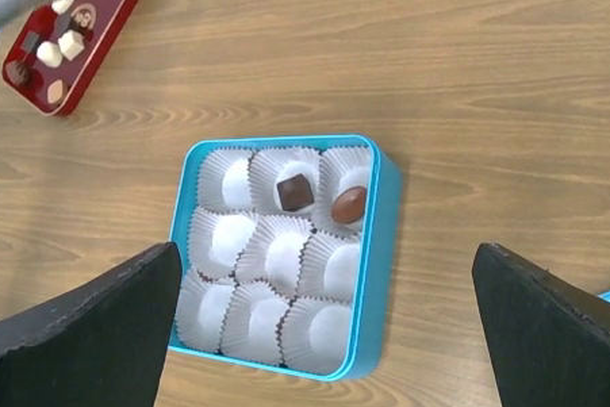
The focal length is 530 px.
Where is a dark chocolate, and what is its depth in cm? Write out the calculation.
Position in the image: (294, 191)
Edge pixels: (280, 198), (312, 188)
Apparent span = √((312 - 280)² + (198 - 188)²) = 34 px
Actual span ≈ 3.0 cm
Distance = focal length · actual span / apparent span = 530 · 3.0 / 34 = 46.8 cm
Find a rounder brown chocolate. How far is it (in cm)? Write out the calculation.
Position in the image: (348, 207)
Edge pixels: (348, 189), (348, 223)
Apparent span = 223 - 189 = 34 px
Actual span ≈ 2.8 cm
Distance = focal length · actual span / apparent span = 530 · 2.8 / 34 = 43.6 cm
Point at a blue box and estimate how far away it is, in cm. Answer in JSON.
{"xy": [384, 191], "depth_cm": 40.9}
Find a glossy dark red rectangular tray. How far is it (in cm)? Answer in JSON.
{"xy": [102, 8], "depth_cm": 66.9}
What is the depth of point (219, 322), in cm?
46.7
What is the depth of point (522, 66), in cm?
41.4
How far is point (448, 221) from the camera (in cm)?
41.6
